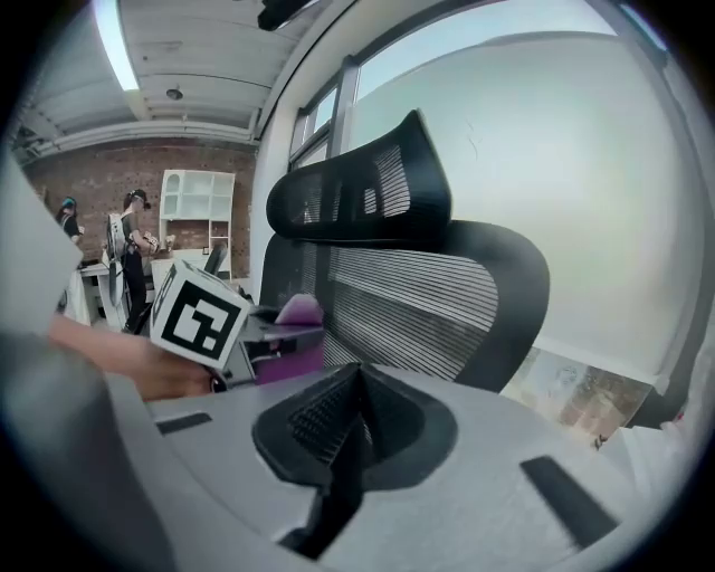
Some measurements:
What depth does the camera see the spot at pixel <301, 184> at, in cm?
30.2cm.
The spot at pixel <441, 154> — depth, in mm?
538mm.
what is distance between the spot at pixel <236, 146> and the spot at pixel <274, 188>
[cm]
296.0cm.
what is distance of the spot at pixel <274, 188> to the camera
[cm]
30.4cm.
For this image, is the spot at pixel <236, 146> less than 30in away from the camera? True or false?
False.
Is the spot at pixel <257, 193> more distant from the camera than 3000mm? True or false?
False.
